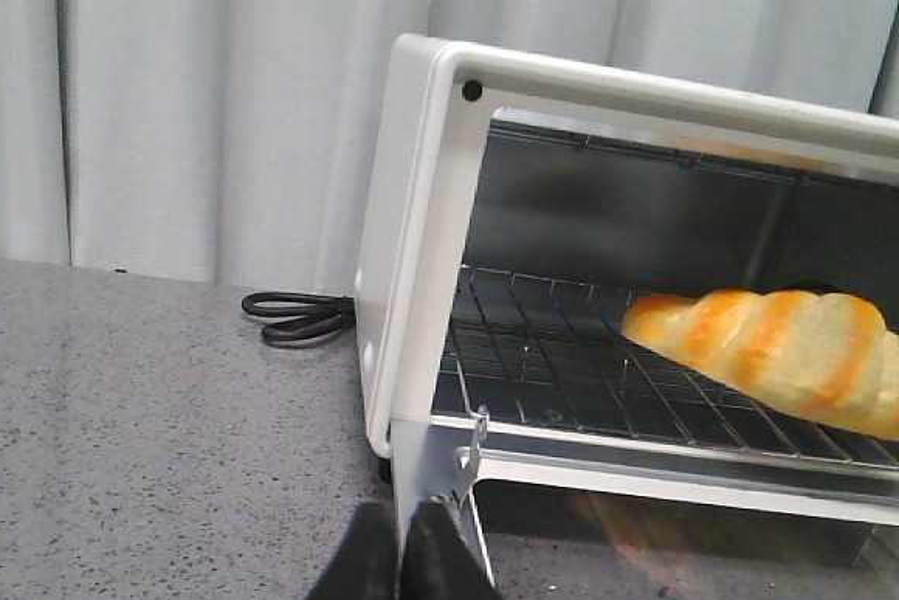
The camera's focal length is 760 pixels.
Q1. Are my fingertips within 60 centimeters of the orange-and-cream striped croissant-shaped bread seen at x=811, y=355?
A) No B) Yes
A1. B)

